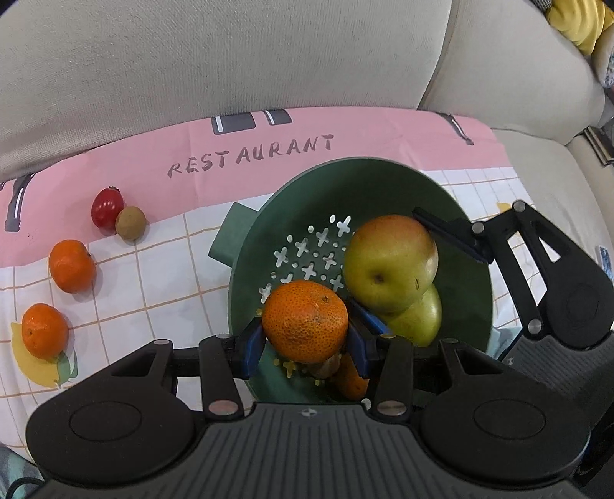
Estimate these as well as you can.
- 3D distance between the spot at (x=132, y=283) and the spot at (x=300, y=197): 15 centimeters
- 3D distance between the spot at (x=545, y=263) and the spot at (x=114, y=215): 30 centimeters
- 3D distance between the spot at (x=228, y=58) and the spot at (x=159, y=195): 15 centimeters
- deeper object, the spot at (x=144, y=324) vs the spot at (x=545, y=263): The spot at (x=144, y=324)
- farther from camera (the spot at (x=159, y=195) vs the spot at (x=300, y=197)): The spot at (x=159, y=195)
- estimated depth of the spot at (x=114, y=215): 20 centimeters
